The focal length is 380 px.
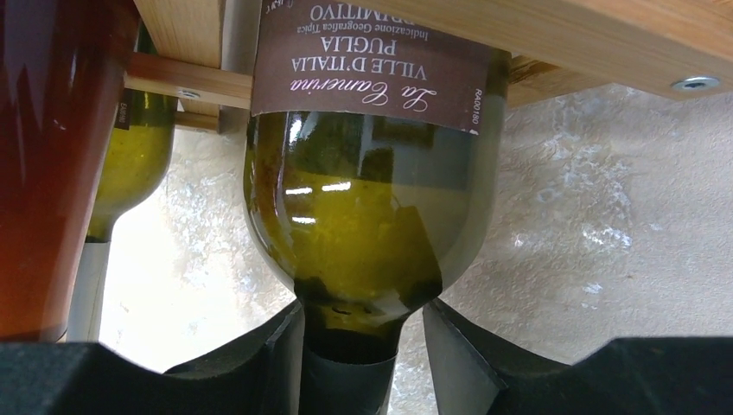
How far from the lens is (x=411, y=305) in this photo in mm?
105

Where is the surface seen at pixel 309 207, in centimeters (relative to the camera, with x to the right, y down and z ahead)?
(-1.6, -0.1, 9.2)

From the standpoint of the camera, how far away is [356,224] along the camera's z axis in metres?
0.090

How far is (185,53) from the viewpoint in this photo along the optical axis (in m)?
0.119

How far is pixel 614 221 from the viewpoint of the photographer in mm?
157

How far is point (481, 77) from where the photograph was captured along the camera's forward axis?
87mm

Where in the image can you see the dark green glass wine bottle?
(368,233)

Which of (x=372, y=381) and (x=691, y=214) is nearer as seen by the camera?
(x=372, y=381)

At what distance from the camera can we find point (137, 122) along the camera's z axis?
16.9 cm

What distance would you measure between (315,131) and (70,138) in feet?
0.198

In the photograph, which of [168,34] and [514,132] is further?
[514,132]

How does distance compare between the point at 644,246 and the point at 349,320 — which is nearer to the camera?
the point at 349,320

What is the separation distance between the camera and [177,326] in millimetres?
259

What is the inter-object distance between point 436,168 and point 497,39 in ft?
0.100

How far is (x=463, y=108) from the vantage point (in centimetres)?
8.6

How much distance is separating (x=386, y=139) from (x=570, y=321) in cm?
13.1

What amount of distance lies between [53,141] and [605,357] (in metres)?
0.115

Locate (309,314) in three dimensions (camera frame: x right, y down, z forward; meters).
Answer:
(-0.019, 0.030, 0.110)
